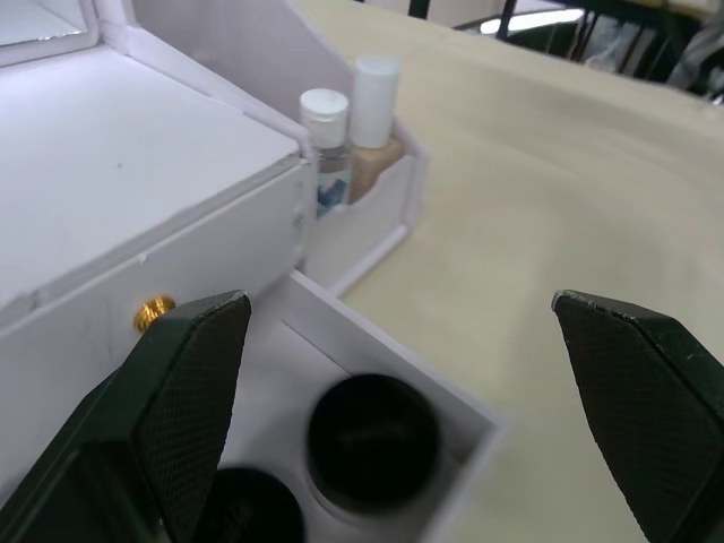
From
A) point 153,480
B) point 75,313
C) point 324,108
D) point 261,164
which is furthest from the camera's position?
point 324,108

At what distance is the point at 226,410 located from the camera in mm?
83

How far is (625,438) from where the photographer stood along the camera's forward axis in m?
0.07

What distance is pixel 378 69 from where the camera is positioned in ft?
0.78

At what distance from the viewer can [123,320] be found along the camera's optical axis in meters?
0.13

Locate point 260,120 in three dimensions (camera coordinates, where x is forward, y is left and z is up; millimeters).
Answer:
(187, 42, 61)

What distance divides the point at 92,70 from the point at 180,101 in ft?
0.15

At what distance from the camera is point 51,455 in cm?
5.4

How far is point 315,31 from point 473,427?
244 mm

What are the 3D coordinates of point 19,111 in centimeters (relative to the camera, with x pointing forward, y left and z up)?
(17.0, 13.1, 5.9)

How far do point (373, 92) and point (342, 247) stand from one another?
8.4 centimetres

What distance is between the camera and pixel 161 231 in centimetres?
13.3

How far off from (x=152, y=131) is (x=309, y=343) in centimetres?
12.0

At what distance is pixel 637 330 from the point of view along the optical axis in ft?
0.24

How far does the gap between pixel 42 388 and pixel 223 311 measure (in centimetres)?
7.0

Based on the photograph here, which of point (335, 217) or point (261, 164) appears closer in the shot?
point (261, 164)

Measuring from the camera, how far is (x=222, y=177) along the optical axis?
0.509 feet

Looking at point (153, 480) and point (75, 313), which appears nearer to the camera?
point (153, 480)

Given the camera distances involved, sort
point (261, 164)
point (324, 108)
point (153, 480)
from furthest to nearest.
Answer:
point (324, 108), point (261, 164), point (153, 480)

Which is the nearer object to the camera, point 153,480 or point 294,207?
point 153,480

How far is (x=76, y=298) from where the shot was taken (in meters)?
0.11

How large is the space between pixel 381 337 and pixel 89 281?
0.367ft

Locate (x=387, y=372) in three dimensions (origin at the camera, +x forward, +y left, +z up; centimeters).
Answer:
(19.6, -1.1, -4.6)
